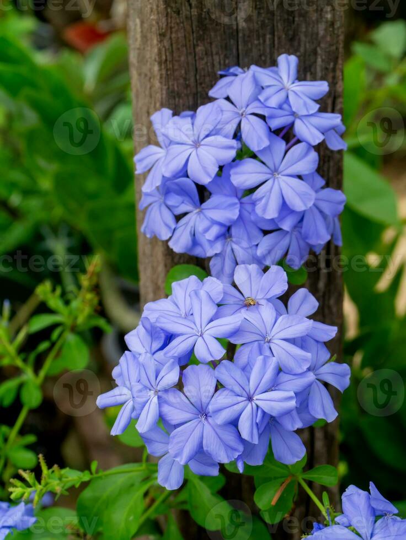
Q: Not the length, the width: how wide is the green stem at x=51, y=357?
A: 0.003 m.
Q: For my lab report, what is the width of the flower cluster at bottom at x=225, y=388?
[1] 0.084 m [2] 0.022 m [3] 0.043 m
A: 1
Q: How long is the blue flower at x=198, y=420, measured along its longest visible side?
[1] 0.055 m [2] 0.020 m [3] 0.092 m [4] 0.033 m
A: 4
Q: the depth at the flower cluster at bottom at x=225, y=388?
[1] 0.182 m [2] 0.313 m
A: 2
Q: How far does the green stem at x=51, y=357 lie from the point of view of this shot?
[1] 0.617 m [2] 0.293 m [3] 0.896 m [4] 0.425 m
A: 4
